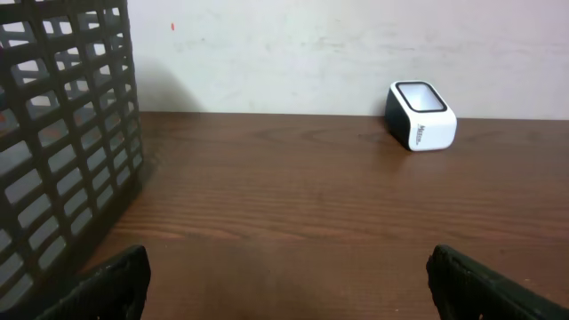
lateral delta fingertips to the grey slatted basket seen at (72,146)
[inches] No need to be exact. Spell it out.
seven inches left
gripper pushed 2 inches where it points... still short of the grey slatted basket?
yes
